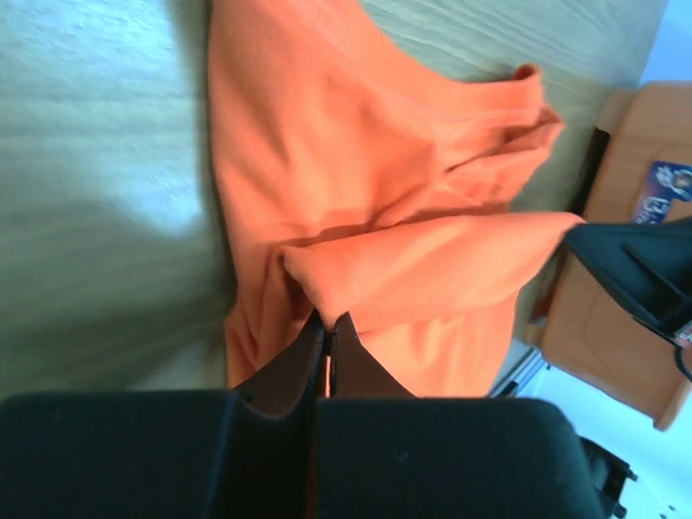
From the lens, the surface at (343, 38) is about 13.7 centimeters away.
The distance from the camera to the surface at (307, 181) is 14.1 centimeters.
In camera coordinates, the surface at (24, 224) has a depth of 9.2 centimeters.
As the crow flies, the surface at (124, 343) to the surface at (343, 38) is 11.6 centimeters.
